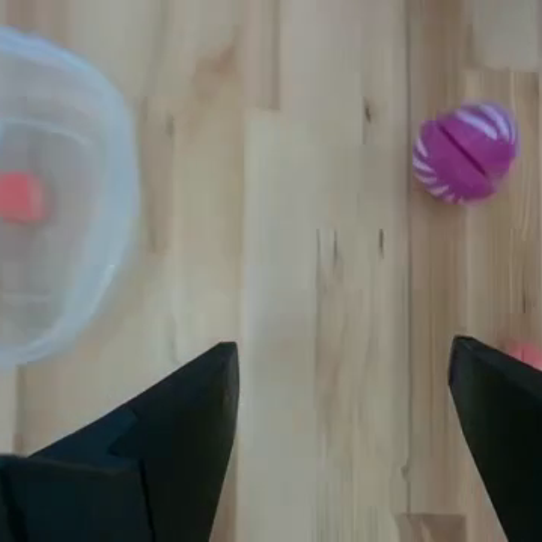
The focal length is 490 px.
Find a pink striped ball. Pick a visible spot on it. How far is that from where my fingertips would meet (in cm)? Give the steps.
Where the fingertips would meet: at (342, 361), depth ≈ 11.0 cm
Pink striped ball: at (464, 151), depth ≈ 24.7 cm
Forward = object depth − fingertip depth = 24.7 − 11.0 = 13.7 cm
Right of the fingertips ≈ 7.5 cm
Down from the fingertips ≈ -8.2 cm
Distance = √(forward² + right² + down²) = √(13.7² + 7.5² + (-8.2)²) = 17.6 cm
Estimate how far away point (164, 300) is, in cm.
28.8
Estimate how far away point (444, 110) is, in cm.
29.3
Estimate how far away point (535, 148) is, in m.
0.289
